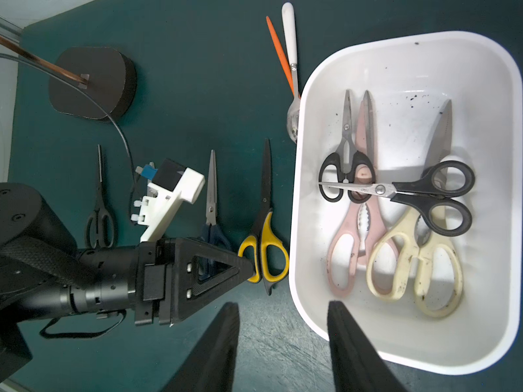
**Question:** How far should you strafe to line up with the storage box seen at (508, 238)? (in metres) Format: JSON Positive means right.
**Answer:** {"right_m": 0.163}

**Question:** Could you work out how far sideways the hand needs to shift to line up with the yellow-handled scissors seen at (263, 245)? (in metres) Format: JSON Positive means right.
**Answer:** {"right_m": -0.019}

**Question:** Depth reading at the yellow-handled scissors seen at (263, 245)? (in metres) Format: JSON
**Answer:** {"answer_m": 0.277}

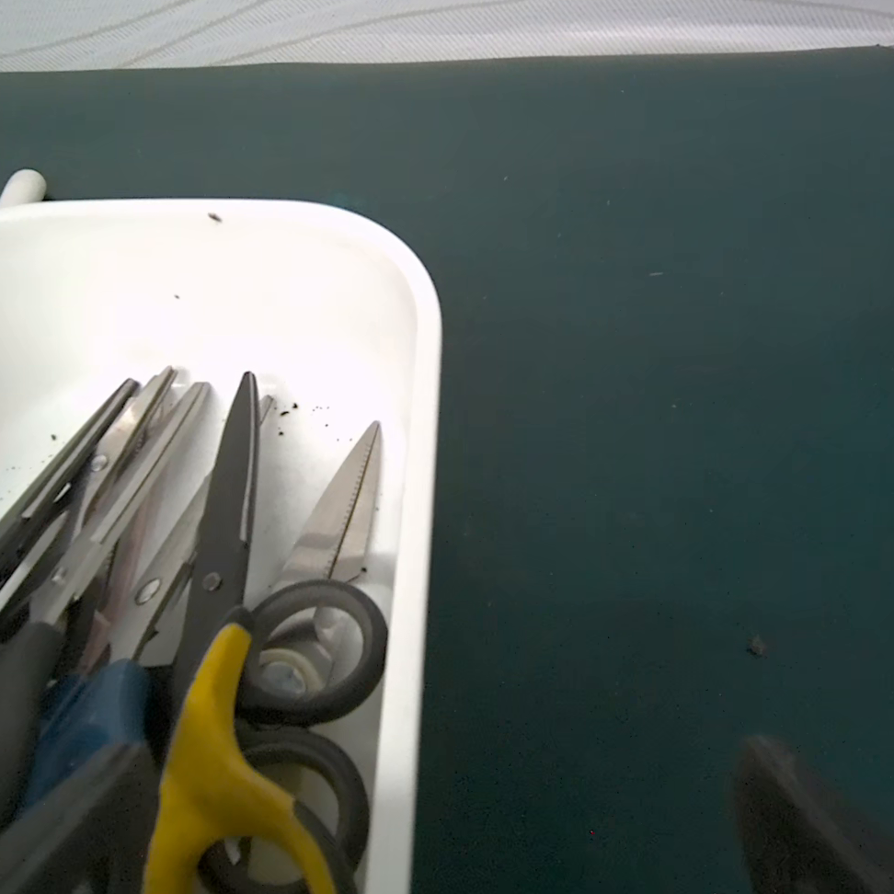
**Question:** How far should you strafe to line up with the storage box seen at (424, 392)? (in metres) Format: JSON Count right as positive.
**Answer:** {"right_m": -0.004}

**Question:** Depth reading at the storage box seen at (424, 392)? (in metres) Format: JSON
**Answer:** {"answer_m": 0.138}

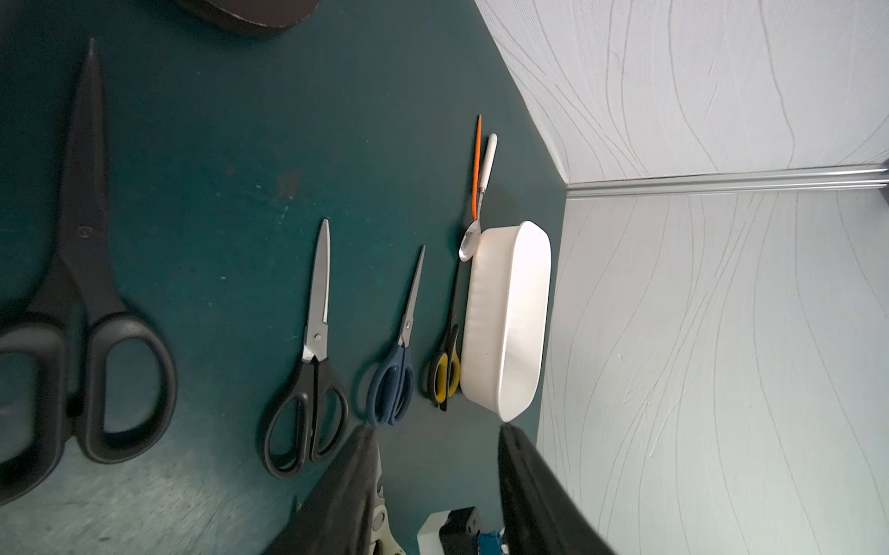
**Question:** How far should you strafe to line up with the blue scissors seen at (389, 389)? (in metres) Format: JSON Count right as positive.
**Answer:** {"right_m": -0.047}

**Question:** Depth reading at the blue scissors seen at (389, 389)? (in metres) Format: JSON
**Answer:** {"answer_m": 0.290}

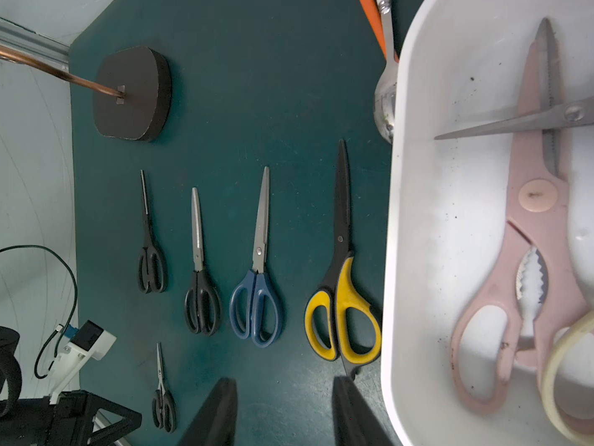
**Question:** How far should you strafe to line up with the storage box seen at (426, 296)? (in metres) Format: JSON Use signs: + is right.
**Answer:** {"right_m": 0.095}

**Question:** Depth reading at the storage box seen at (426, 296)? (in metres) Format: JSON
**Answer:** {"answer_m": 0.183}

